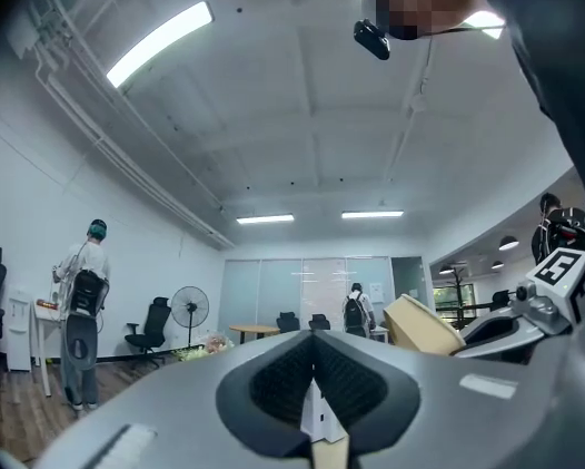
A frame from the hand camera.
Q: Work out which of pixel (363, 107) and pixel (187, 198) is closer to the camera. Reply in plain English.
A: pixel (363, 107)
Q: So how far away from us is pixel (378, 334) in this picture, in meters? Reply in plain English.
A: It's 2.38 m away.
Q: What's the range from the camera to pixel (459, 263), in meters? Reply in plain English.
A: Estimated at 4.56 m.
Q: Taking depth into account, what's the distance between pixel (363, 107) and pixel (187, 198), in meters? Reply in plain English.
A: It comes to 3.97 m.
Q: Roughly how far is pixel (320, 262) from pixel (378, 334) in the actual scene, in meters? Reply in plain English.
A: Somewhere around 2.25 m.
